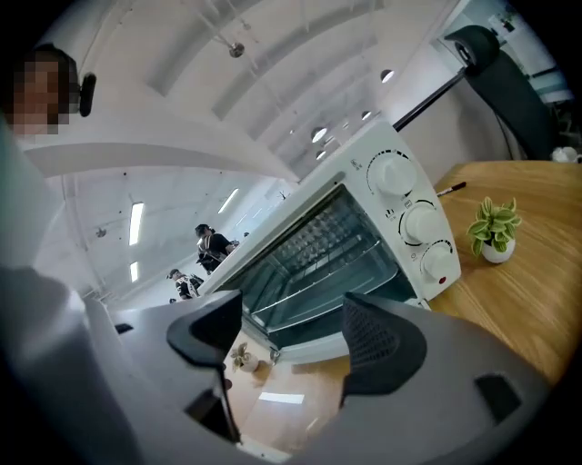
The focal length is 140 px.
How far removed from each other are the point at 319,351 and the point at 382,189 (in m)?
0.284

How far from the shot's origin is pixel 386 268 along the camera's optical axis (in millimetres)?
191

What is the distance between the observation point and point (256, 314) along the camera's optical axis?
0.291m

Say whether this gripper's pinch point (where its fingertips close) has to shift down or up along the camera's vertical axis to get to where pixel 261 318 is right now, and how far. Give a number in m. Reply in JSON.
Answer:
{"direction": "down", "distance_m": 0.167}

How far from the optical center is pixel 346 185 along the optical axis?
0.430ft

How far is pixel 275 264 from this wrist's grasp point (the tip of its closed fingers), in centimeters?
37.1

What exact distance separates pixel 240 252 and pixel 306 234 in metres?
0.268

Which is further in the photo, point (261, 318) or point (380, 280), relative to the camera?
point (261, 318)

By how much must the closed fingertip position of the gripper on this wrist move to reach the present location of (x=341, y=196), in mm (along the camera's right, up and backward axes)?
(65, 88, -41)

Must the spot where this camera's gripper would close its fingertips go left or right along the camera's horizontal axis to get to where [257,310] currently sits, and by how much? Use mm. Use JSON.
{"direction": "left", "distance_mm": 73}

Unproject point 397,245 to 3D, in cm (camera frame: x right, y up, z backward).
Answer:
(12.0, -2.0, -12.9)

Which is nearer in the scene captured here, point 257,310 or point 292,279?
point 257,310

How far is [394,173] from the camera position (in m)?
0.098

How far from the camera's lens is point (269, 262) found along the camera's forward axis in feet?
1.497

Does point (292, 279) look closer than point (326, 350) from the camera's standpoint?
No

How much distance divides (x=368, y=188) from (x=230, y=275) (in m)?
0.229

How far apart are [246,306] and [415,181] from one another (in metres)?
0.367

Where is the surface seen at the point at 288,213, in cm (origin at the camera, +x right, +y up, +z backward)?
(-0.2, 1.5, -14.9)

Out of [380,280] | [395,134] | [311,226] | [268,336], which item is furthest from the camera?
[311,226]

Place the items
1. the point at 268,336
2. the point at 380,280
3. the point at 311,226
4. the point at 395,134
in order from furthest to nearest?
1. the point at 311,226
2. the point at 268,336
3. the point at 380,280
4. the point at 395,134

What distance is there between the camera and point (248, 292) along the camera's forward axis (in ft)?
1.041

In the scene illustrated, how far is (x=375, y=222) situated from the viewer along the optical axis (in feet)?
0.434

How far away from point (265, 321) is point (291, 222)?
0.277m

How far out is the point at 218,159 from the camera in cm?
147.1

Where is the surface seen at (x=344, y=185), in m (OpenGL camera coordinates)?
(0.057, 0.045, -0.136)

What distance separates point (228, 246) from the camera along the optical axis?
1539 mm

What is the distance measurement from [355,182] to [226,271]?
213 mm
